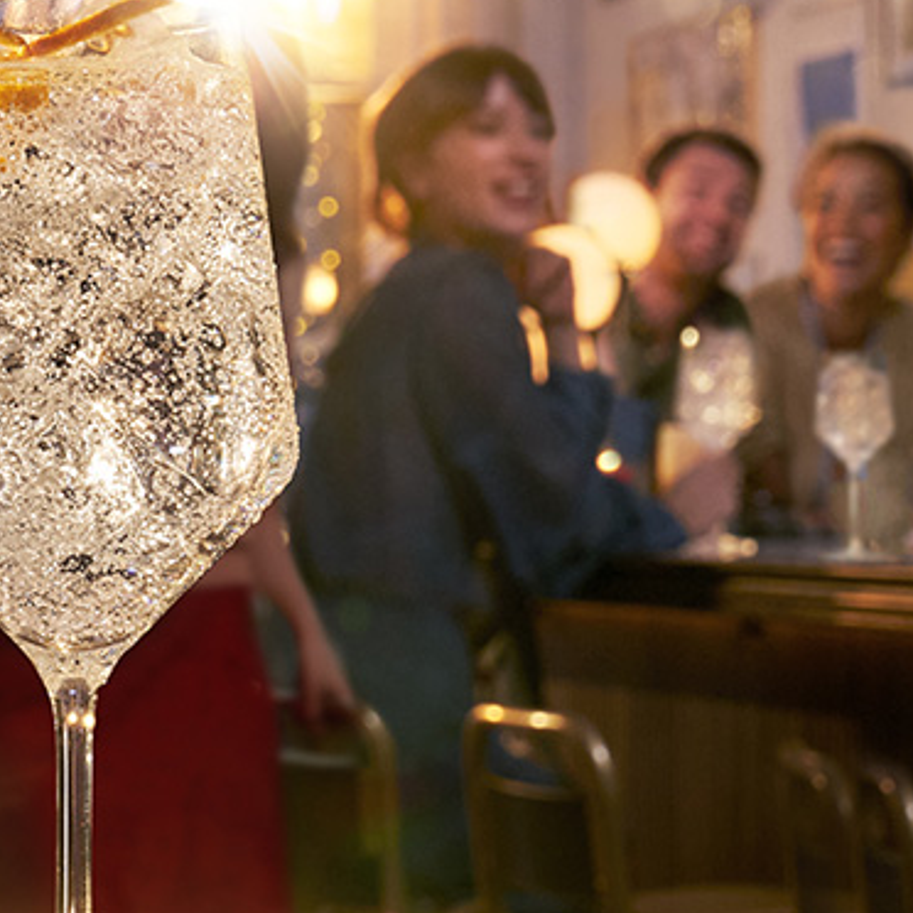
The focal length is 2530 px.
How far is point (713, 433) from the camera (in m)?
3.727
